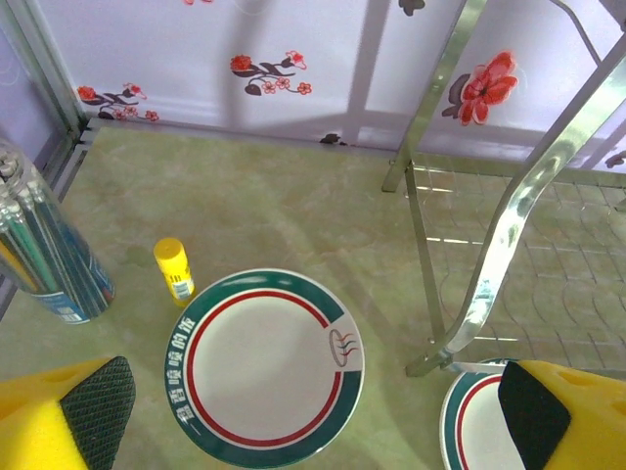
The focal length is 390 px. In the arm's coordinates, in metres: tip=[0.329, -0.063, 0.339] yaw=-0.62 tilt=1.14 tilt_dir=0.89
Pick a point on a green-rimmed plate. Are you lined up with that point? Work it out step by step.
Green-rimmed plate: pixel (264, 377)
Going straight down, the gripper lands at: (270, 469)
Error right in the picture ≈ -0.012 m
Error up in the picture ≈ 0.081 m
Picture right, in the arm's axes = (cos(yaw), sin(yaw)) = (cos(-0.62), sin(-0.62)) = (0.814, -0.581)
Picture up, in the arm's axes = (-sin(yaw), cos(yaw)) = (0.581, 0.814)
Move = error right × picture right + error up × picture up = -0.012 × (0.814, -0.581) + 0.081 × (0.581, 0.814) = (0.037, 0.073) m
Target = tip + move = (0.329, -0.063) + (0.037, 0.073) = (0.366, 0.010) m
Length of the move = √(0.037² + 0.073²) = 0.082 m
Lined up (within 0.02 m)? 0.082 ≥ 0.02, so no
